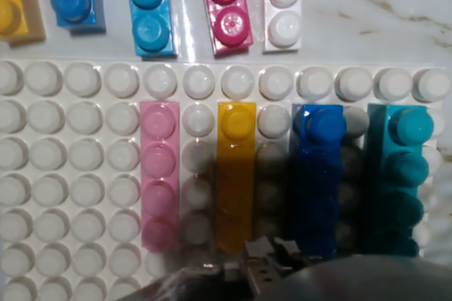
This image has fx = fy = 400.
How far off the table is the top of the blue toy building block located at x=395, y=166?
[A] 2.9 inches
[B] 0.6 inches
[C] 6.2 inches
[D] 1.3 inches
A
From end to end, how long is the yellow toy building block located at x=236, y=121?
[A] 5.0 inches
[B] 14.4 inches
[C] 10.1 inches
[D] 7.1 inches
A
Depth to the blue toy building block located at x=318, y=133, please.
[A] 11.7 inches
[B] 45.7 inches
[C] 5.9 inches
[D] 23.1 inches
A
